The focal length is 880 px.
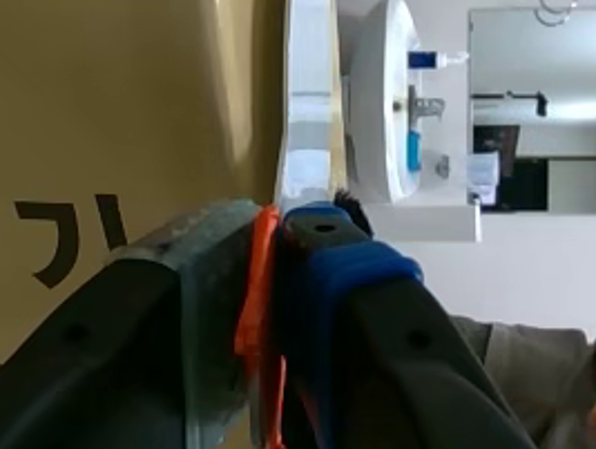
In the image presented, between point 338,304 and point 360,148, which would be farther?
point 360,148

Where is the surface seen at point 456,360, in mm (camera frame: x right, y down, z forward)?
(14, 12, 78)

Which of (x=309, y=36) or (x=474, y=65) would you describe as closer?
(x=309, y=36)

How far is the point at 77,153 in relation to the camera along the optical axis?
0.385 ft

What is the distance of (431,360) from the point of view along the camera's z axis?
0.08 m

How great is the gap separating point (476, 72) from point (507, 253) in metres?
0.75

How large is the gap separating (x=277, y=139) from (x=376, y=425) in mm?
60

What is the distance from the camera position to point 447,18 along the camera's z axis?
8.377 feet

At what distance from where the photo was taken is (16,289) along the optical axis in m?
0.13

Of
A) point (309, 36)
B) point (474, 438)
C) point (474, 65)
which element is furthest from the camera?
point (474, 65)

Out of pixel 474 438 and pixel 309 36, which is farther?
pixel 309 36

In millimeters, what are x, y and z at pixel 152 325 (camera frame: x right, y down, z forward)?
(-14, 9, 84)

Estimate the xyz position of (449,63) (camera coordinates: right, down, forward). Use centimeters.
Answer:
(45.0, -47.6, 255.2)

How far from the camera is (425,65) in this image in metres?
2.54

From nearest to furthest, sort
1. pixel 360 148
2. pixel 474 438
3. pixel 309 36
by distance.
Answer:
pixel 474 438 → pixel 309 36 → pixel 360 148

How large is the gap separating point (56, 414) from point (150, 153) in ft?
0.17

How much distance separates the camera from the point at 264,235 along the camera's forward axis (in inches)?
3.93

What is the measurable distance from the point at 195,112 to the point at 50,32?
20 mm

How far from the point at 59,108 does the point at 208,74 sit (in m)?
0.02

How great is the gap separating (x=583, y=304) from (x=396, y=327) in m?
2.58

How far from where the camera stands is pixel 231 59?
0.11 m

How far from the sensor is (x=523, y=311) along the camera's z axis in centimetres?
254.7

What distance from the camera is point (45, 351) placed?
0.08 m
